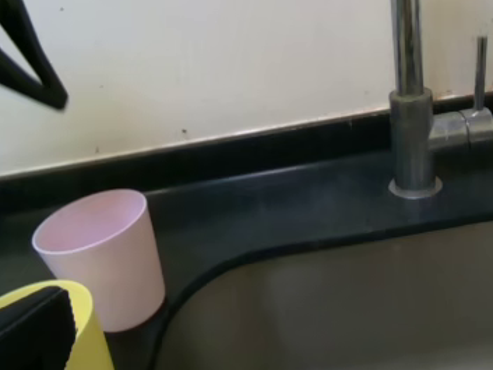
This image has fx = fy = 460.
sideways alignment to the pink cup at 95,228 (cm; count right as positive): -15.3
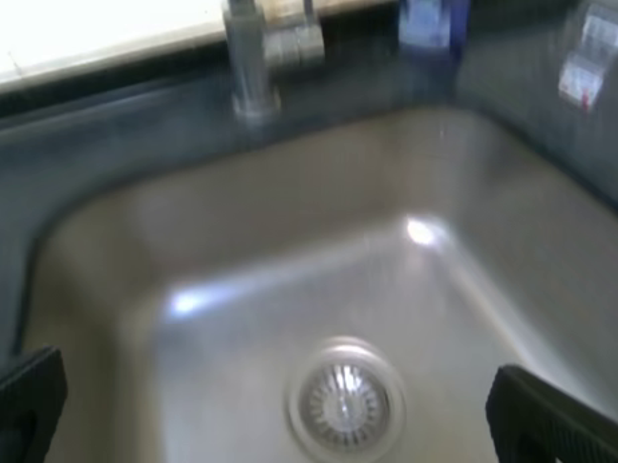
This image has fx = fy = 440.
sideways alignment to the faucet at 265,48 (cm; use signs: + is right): -1.8
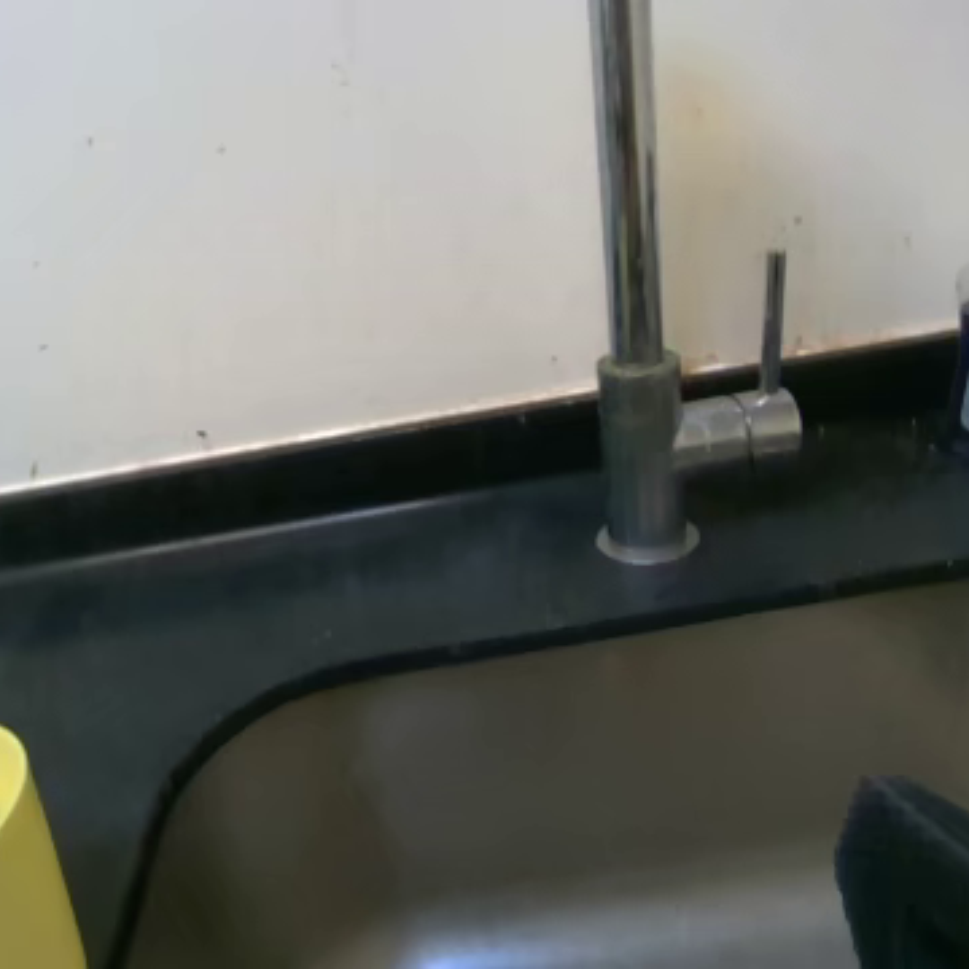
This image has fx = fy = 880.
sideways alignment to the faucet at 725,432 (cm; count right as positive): +14.1
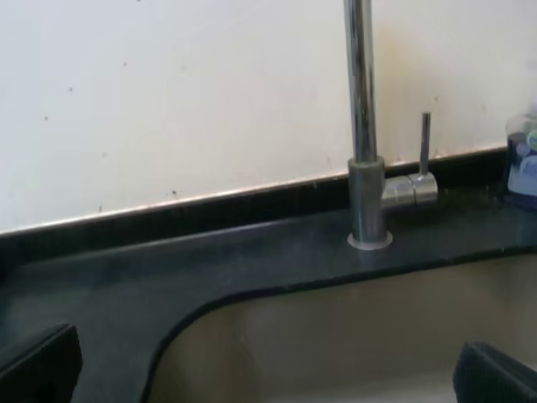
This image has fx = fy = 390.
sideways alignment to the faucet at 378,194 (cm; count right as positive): +11.2
